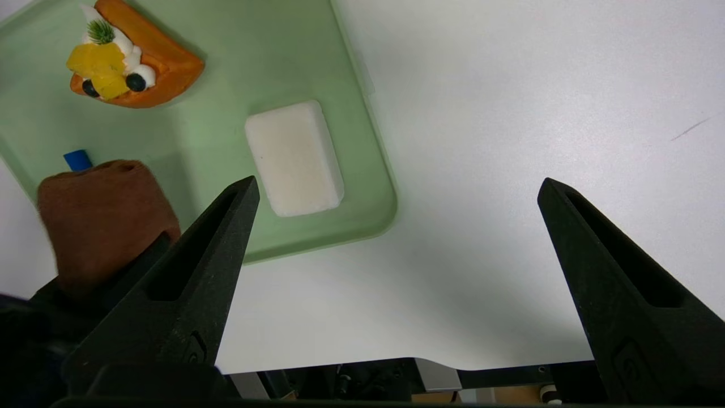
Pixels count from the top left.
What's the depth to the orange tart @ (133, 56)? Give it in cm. 25.9
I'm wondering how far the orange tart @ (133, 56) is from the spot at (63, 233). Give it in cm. 13.0
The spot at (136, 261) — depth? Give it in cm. 24.9
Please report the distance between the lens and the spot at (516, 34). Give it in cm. 24.3
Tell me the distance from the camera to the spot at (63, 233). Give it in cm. 22.6
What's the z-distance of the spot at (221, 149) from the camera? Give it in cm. 32.3
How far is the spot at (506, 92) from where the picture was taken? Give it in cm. 25.7
